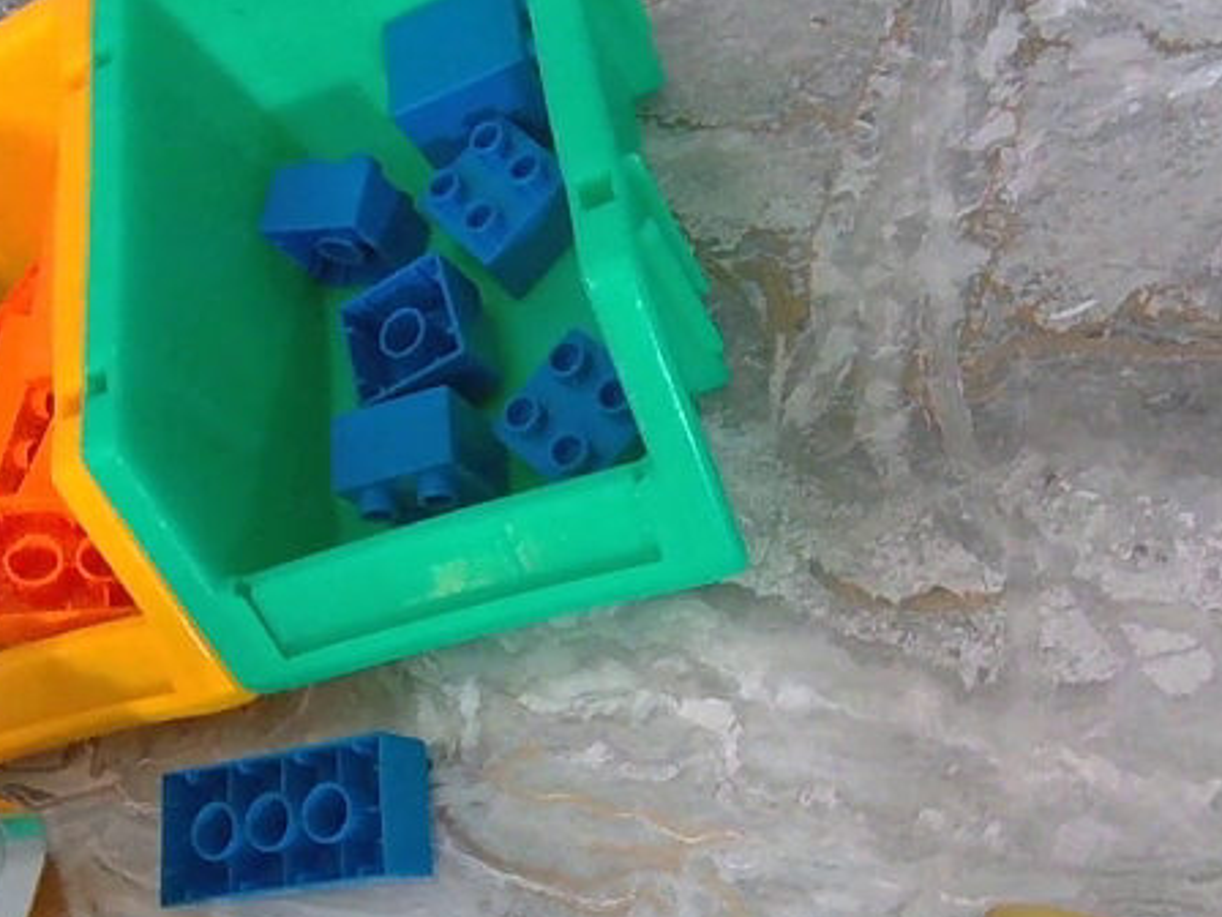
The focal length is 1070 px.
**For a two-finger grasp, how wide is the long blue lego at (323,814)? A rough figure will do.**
~3 cm

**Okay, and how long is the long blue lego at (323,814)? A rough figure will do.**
~7 cm

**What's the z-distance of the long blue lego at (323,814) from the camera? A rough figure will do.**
~24 cm

